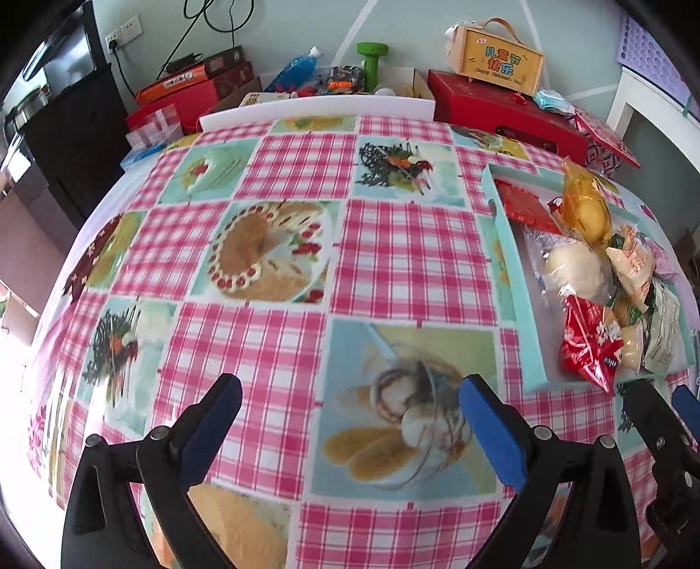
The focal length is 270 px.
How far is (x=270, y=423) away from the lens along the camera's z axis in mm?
148

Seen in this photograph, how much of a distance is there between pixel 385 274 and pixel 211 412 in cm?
15.5

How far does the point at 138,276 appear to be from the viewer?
0.697ft

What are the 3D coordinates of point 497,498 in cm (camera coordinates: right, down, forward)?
(9.3, 12.4, 11.5)

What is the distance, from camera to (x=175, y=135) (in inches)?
16.76

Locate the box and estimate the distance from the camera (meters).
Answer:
[512,279], 0.186 meters

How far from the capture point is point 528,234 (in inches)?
6.85

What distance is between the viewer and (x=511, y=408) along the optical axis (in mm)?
76

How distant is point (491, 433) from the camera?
7.5cm

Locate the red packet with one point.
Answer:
[589, 346]

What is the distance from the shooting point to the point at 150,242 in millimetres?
235

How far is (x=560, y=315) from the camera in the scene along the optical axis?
14.8 cm

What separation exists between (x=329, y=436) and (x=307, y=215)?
0.605 feet

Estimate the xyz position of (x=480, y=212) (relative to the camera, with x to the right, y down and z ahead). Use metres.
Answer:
(0.132, -0.089, 0.236)

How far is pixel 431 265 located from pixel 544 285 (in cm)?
9.2

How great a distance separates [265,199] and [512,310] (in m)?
0.248

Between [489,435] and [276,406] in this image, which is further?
[276,406]

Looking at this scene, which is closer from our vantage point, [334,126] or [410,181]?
[410,181]

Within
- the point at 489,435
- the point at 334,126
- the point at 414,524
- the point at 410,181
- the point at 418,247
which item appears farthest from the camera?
the point at 334,126
